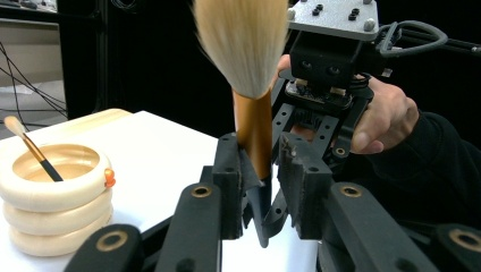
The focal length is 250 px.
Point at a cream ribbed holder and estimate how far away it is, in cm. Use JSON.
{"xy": [56, 212], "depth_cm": 24.7}
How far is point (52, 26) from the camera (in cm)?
141.0
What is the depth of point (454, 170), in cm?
27.5
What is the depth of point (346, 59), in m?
0.150
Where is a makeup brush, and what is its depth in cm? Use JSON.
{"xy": [14, 125], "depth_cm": 25.5}
